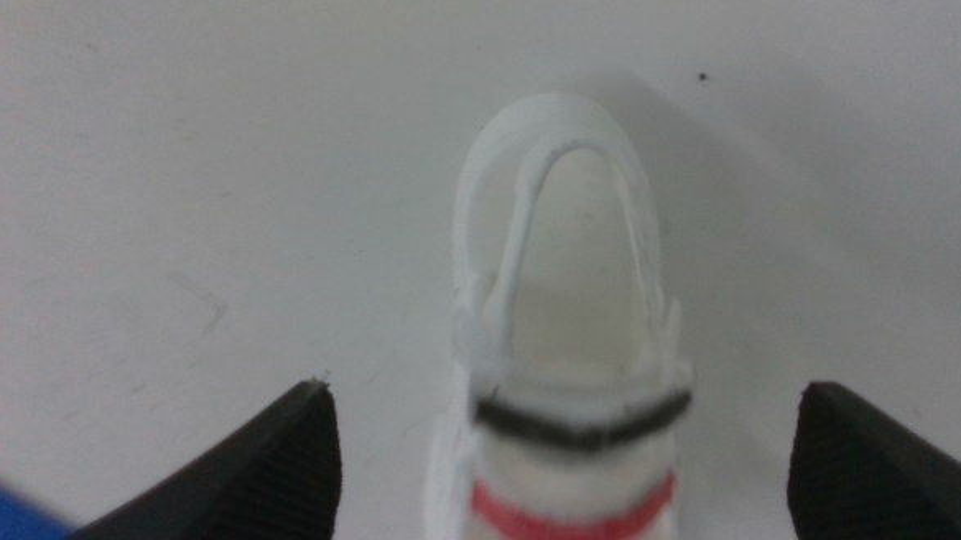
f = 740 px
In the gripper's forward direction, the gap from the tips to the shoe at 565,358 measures 2 in.
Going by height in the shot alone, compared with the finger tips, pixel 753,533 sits lower.
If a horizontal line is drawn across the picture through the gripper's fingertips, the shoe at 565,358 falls above it.
